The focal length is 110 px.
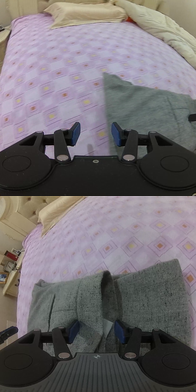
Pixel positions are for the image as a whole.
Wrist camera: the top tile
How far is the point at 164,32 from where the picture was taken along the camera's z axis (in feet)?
2.069

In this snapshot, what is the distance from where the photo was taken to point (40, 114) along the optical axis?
23.7 centimetres

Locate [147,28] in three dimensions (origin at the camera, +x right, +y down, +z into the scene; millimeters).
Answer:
(387, -549, 696)

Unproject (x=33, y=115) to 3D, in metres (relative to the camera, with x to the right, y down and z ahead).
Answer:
(-0.153, 0.041, 0.234)

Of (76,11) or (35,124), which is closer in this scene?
(35,124)

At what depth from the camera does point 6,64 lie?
33.5 cm

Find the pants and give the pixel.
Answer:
(147, 108)

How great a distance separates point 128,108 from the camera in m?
0.252

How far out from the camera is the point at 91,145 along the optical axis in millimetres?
205

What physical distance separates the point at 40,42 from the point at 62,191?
55.7 cm

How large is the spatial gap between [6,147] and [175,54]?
36.32 inches

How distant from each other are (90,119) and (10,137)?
0.204 meters

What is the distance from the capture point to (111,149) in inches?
7.90

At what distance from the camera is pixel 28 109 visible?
241 millimetres

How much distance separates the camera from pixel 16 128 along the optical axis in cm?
21.2

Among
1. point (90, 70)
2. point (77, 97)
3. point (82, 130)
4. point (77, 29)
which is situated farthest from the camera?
point (77, 29)

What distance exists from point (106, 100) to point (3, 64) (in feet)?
1.510

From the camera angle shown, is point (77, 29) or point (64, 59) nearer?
point (64, 59)

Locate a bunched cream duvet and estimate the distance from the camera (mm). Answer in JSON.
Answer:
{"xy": [177, 39], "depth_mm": 585}

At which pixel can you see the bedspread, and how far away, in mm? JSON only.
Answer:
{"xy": [57, 67], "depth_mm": 325}
